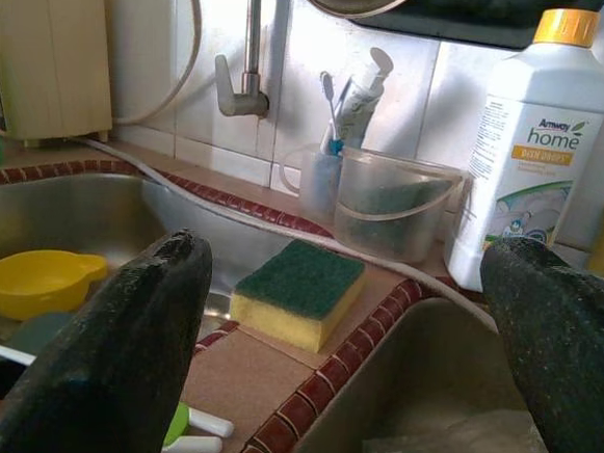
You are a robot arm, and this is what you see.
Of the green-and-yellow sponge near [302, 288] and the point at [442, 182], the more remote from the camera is the point at [442, 182].
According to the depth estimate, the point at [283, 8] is 0.50 metres from the camera.
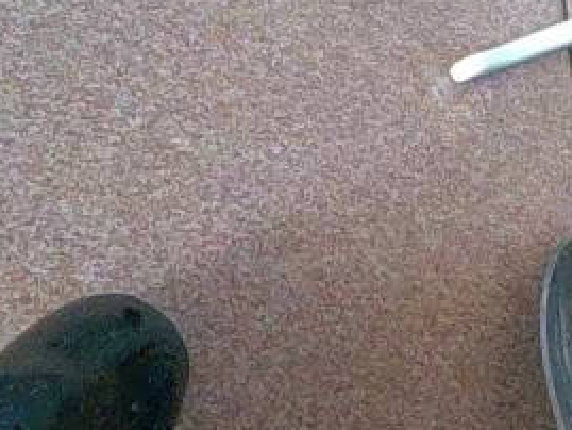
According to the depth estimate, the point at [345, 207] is 0.13 metres from the camera.
